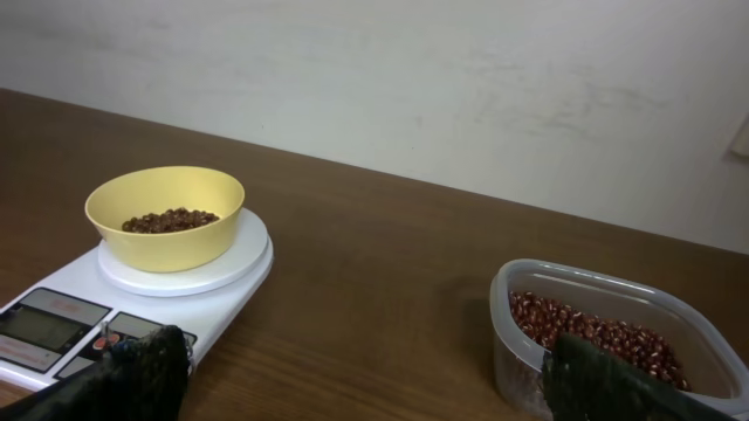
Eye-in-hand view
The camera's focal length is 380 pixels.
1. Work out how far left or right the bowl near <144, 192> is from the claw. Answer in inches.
8 in to the left.
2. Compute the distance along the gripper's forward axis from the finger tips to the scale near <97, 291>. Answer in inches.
7 in.
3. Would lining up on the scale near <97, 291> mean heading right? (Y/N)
N.
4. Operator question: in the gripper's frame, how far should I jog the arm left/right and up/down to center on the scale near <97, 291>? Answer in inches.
9 in to the left; 4 in down.
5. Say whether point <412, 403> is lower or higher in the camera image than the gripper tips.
Lower.
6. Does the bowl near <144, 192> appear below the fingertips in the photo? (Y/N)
N.
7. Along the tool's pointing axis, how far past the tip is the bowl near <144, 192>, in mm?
257 mm.
